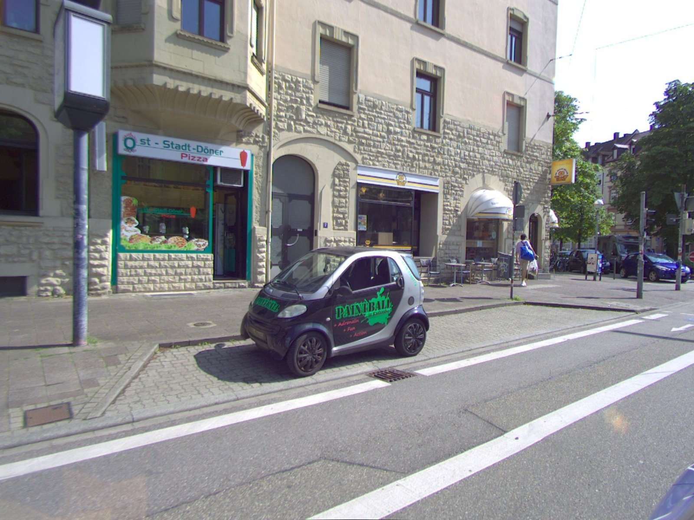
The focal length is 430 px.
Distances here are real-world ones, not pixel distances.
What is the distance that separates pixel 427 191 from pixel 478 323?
7715 millimetres

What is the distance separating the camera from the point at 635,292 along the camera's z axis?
1459 cm

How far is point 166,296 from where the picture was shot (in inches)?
368

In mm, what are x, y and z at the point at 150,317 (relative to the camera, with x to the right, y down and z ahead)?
(-3324, 942, 7365)

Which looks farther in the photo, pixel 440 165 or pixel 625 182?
pixel 625 182

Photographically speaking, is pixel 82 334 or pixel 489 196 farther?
pixel 489 196

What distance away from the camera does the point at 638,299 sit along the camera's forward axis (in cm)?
1339

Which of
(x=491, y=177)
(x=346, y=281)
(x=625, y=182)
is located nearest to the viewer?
(x=346, y=281)

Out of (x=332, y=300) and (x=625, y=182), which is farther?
(x=625, y=182)

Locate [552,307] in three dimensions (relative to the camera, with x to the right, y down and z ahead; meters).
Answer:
(5.37, 1.19, 11.16)

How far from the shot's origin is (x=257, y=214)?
11370mm

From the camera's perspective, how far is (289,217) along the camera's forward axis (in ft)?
40.1

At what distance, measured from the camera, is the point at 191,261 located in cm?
1046

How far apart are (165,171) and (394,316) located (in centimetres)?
1136

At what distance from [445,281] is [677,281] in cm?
1411

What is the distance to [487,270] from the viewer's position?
1682cm

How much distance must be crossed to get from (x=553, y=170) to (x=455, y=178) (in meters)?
6.31

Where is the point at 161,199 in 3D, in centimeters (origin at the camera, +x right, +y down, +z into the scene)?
(-575, -179, 1346)

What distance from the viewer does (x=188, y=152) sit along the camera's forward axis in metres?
10.2

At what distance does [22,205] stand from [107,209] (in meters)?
1.72

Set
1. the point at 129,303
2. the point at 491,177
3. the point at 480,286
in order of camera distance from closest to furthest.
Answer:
1. the point at 129,303
2. the point at 480,286
3. the point at 491,177

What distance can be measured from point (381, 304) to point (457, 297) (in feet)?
19.7

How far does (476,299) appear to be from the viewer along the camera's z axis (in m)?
11.1
